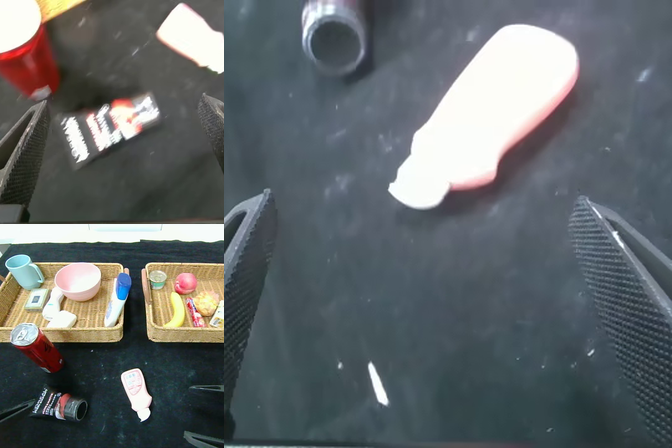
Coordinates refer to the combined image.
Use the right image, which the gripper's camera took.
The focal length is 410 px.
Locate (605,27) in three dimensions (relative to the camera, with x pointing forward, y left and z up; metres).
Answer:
(0.252, -0.091, 0.115)

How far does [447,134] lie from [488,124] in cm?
2.3

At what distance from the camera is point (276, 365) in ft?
0.718

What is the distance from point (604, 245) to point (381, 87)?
0.224 meters

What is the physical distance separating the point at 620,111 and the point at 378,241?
0.147 m

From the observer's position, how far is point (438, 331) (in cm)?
20.1

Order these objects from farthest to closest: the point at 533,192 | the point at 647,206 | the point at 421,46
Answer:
1. the point at 421,46
2. the point at 533,192
3. the point at 647,206

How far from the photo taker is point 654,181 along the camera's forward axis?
0.203 metres

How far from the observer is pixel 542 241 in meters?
0.205

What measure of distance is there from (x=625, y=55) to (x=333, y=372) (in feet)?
0.773

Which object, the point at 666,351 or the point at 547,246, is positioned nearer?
the point at 666,351

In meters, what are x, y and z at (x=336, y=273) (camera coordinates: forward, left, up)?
(0.233, 0.066, -0.029)

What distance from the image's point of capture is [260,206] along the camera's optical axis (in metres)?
0.104

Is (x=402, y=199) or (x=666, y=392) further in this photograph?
(x=402, y=199)

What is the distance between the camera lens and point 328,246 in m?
0.243

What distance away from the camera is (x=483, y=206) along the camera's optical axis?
22.4cm

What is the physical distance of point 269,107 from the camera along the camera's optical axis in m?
0.325
